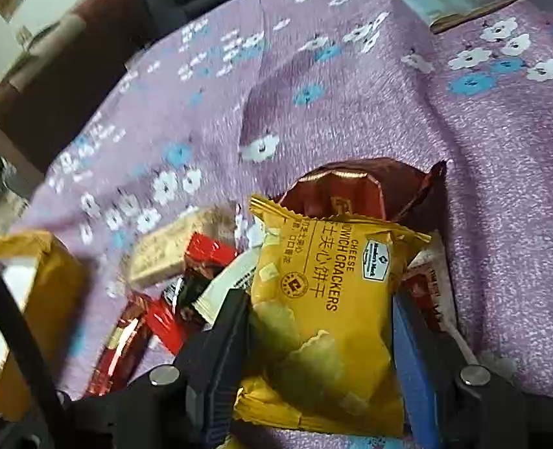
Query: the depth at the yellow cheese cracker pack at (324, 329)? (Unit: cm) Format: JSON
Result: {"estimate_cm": 11.4}
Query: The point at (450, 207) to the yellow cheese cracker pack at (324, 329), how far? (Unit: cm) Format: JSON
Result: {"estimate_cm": 7.8}
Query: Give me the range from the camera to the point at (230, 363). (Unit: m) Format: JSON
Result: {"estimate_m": 0.096}
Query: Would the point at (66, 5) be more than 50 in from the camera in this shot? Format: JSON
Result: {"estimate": true}
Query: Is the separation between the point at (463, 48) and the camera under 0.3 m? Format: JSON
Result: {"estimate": true}
